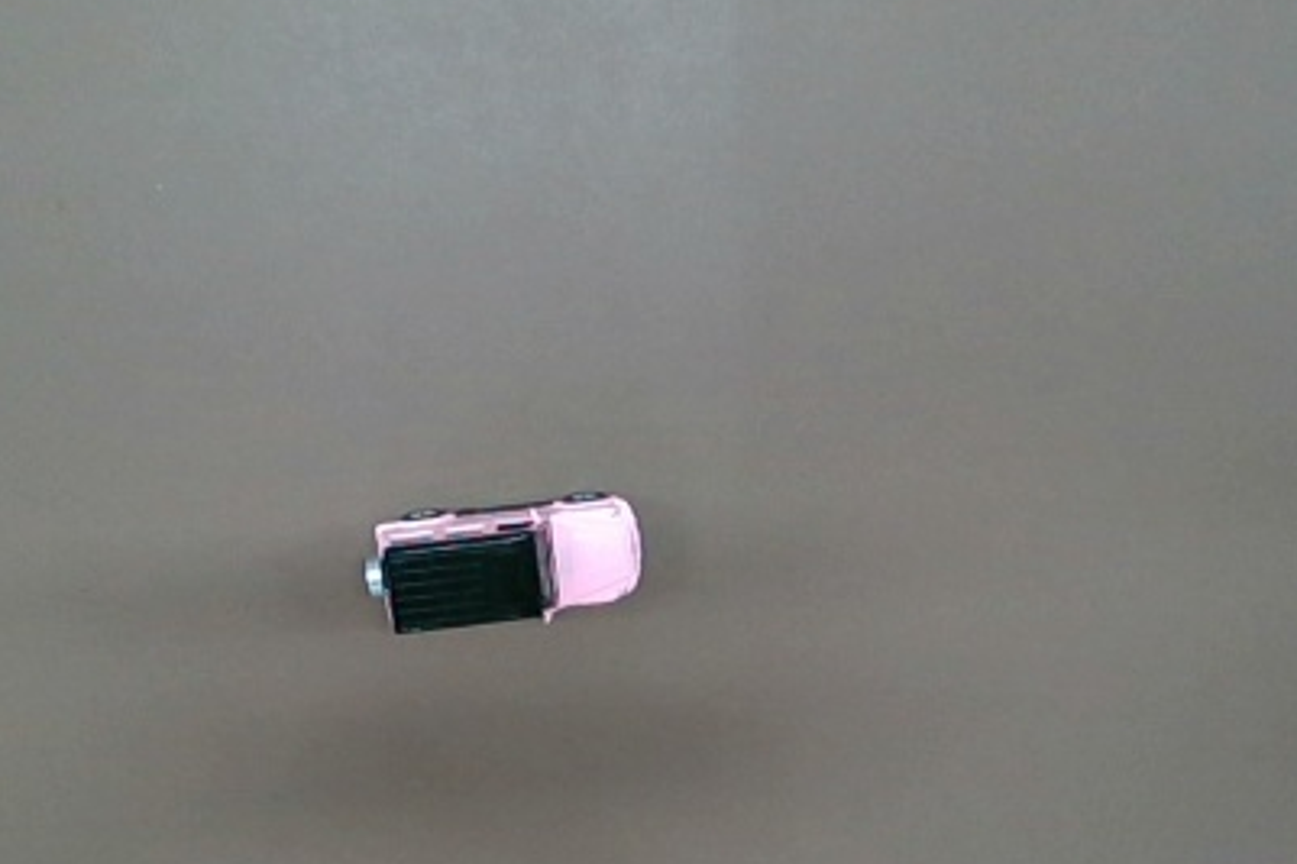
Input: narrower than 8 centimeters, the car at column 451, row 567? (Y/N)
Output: Y
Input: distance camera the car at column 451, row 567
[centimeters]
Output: 58.2 centimeters
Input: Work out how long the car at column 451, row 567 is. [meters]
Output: 0.131 meters
